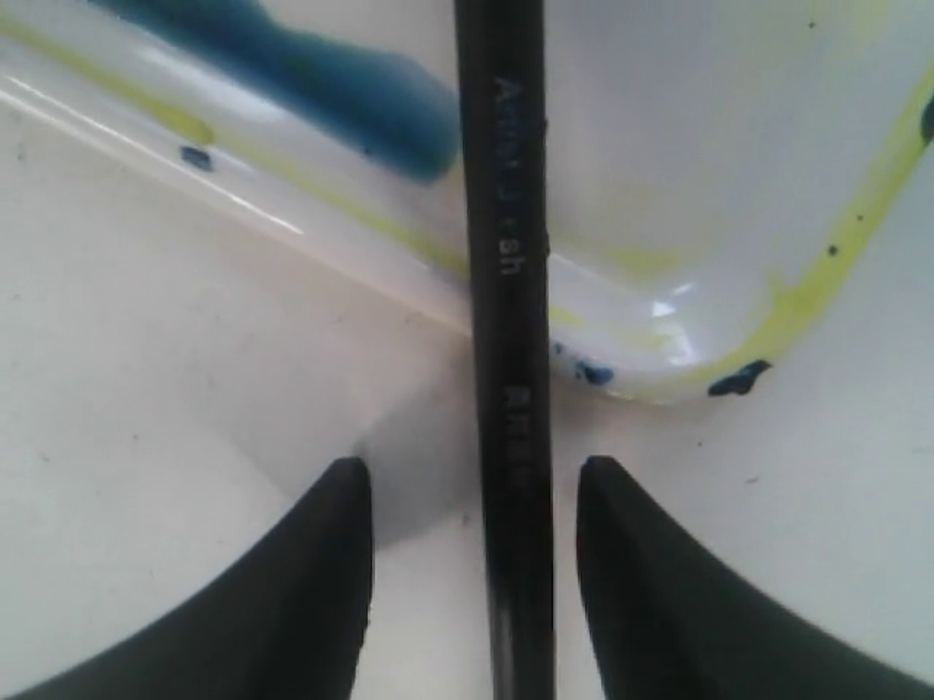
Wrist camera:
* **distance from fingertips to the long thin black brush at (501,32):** 7.4 centimeters.
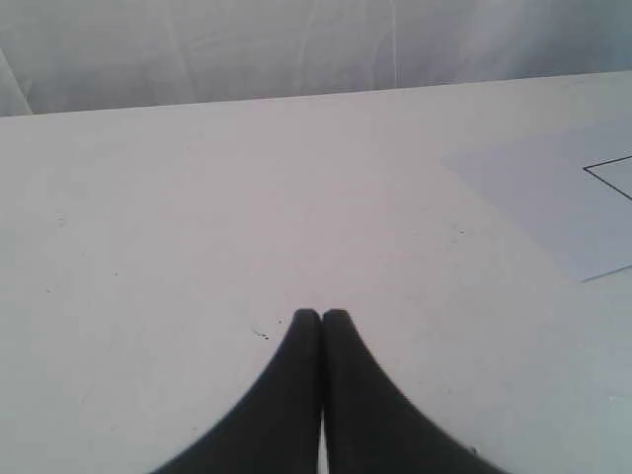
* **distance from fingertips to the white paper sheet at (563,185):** 40.8 centimeters.
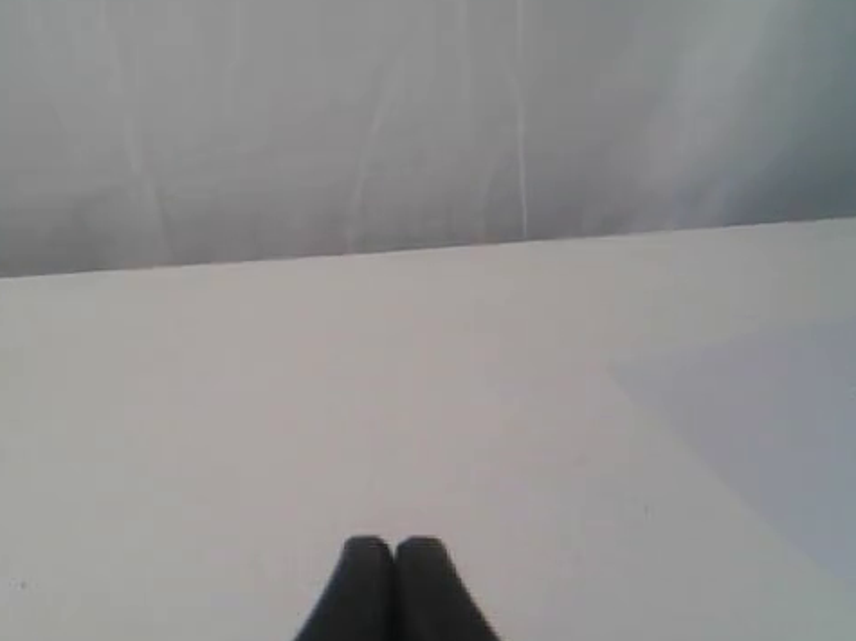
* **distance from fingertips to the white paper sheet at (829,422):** 41.7 centimeters.
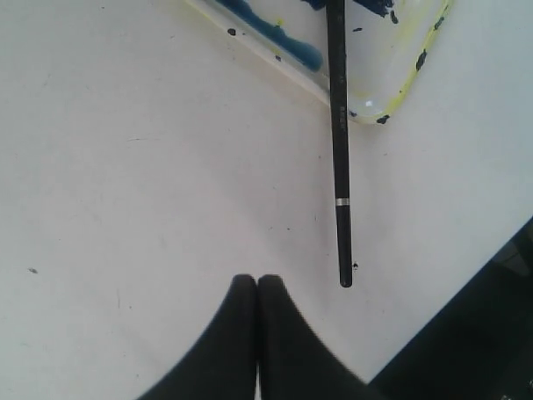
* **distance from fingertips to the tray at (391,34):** 26.4 centimeters.
